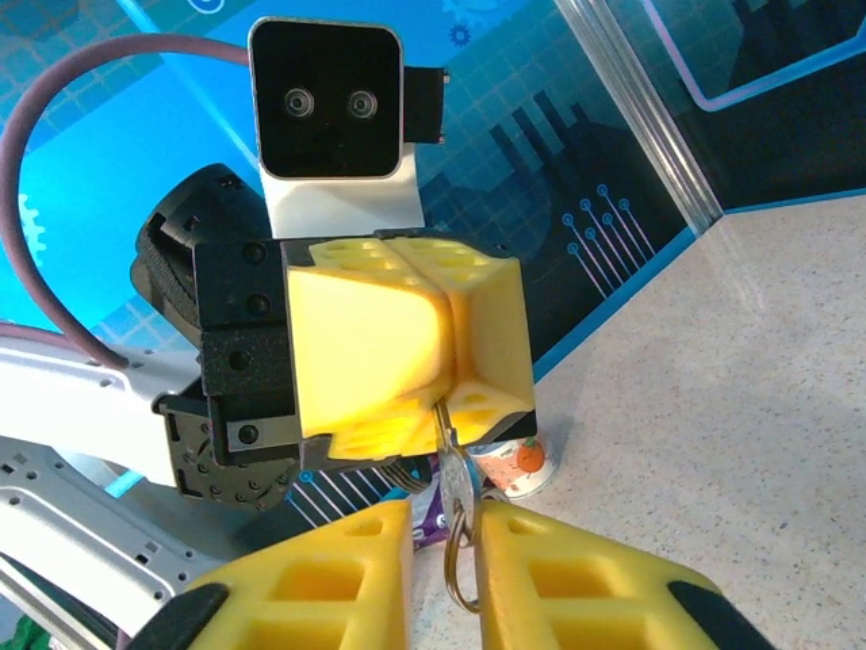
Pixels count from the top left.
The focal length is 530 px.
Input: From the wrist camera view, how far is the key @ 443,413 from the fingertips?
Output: 2.0 centimeters.
